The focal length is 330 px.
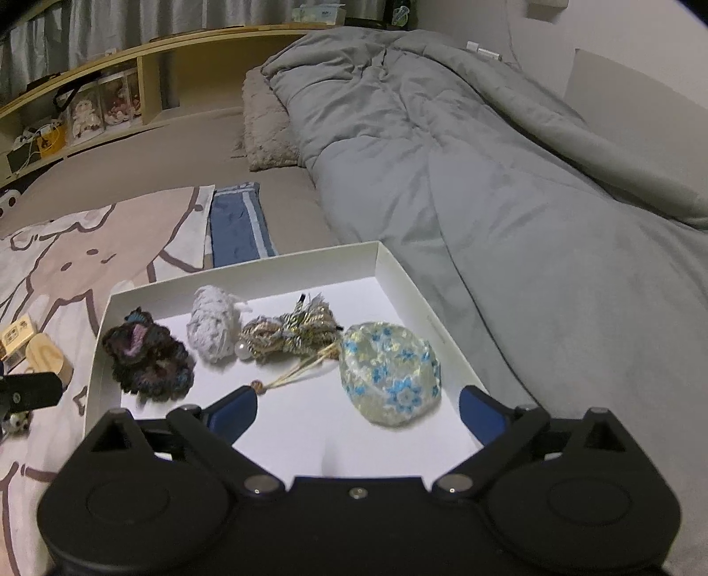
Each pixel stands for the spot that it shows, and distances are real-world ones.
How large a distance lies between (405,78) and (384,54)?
0.657ft

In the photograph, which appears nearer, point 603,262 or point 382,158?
point 603,262

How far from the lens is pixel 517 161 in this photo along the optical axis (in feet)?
1.264

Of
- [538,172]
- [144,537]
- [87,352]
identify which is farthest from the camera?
[538,172]

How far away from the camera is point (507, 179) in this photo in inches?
12.62

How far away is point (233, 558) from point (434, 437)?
0.813ft

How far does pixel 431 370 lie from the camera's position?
270 millimetres

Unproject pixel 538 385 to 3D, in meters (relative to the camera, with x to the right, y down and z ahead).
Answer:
(0.130, 0.058, 0.213)

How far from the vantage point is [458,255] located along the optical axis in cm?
31.0

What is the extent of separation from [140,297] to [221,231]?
17.5cm

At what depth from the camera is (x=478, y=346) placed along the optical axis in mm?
273

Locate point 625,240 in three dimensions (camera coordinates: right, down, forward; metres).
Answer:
(0.282, -0.071, 0.264)

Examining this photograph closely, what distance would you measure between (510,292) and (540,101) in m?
0.554

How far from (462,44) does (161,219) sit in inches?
31.15

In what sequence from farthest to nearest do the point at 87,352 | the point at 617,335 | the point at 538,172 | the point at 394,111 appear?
the point at 394,111, the point at 538,172, the point at 87,352, the point at 617,335

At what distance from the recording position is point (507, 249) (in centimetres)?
26.9

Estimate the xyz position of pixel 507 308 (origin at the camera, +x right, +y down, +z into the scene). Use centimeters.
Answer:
(12.0, 0.1, 25.2)

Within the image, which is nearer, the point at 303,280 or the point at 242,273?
the point at 242,273

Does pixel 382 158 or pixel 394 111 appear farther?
pixel 394 111

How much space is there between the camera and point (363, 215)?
399 millimetres

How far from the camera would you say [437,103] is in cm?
49.0

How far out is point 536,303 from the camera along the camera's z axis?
9.14 inches

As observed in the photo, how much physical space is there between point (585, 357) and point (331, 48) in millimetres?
737
